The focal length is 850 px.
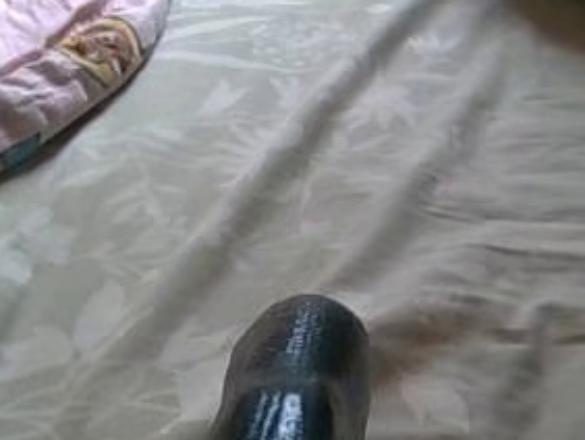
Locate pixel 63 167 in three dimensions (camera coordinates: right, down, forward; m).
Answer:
(-0.135, -0.030, 0.527)

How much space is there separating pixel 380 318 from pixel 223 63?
29.4cm

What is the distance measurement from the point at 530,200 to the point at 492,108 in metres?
0.112

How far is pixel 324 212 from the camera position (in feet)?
1.589

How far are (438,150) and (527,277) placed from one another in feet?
0.431

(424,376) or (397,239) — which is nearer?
(424,376)

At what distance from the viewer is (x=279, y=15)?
69.9 centimetres

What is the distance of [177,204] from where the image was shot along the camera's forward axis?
49.4cm

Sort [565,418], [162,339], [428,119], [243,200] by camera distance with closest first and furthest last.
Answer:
[565,418] → [162,339] → [243,200] → [428,119]

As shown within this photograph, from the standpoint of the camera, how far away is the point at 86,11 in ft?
2.086

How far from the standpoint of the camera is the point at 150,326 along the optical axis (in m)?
0.414

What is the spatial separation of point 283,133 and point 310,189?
0.205ft

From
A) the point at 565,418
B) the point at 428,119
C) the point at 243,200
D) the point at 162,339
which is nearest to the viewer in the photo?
the point at 565,418

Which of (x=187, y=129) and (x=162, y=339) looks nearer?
(x=162, y=339)

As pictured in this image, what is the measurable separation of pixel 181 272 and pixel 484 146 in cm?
22.1

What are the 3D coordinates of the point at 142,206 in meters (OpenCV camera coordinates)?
(-0.084, -0.006, 0.494)

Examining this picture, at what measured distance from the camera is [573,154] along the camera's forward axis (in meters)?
0.531

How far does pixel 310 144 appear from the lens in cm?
54.3

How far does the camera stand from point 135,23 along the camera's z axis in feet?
2.094

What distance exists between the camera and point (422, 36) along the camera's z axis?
670 millimetres

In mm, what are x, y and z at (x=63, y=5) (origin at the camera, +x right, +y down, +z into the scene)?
(-164, -154, 654)

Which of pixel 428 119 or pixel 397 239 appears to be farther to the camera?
pixel 428 119

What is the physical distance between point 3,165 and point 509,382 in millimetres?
324
